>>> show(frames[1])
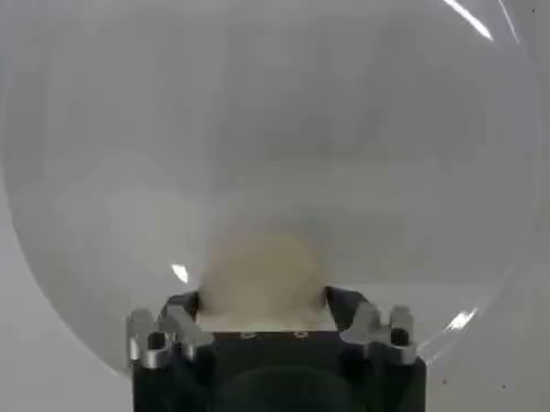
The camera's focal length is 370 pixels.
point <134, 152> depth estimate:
21.7 centimetres
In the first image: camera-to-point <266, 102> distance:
22.3 centimetres
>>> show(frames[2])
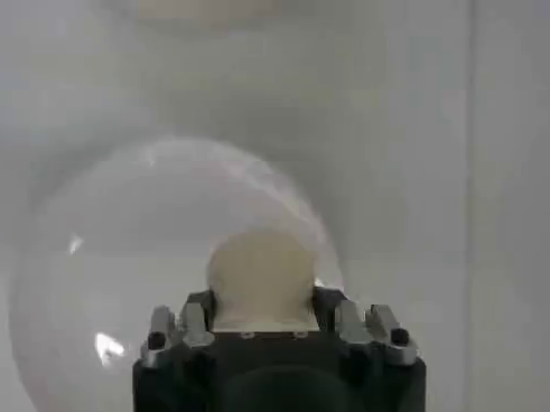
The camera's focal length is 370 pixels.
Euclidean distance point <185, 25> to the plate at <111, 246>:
23.6 centimetres
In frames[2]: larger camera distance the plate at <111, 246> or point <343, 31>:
point <343, 31>
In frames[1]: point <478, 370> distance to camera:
24.5 centimetres
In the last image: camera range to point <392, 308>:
38.2 centimetres
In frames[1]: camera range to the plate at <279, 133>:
22.5 centimetres
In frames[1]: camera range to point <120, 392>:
23.3 centimetres
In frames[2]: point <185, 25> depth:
37.2 centimetres
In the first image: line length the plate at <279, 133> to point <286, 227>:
5.8 centimetres
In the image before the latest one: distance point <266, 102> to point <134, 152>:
8.5 centimetres
